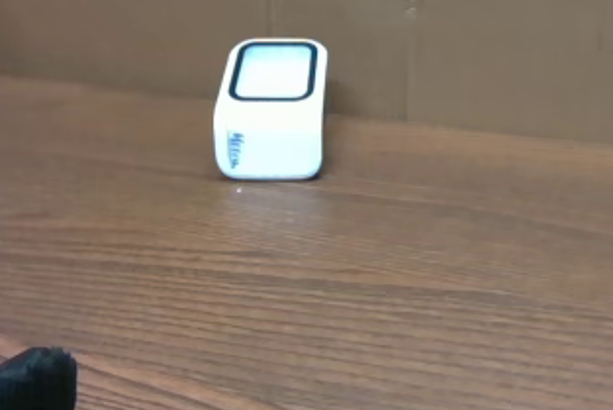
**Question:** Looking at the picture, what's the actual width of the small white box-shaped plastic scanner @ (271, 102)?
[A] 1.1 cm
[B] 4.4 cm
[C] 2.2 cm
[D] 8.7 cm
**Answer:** [D]

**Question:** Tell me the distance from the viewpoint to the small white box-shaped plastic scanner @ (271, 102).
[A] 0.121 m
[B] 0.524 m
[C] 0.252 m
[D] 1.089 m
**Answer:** [B]

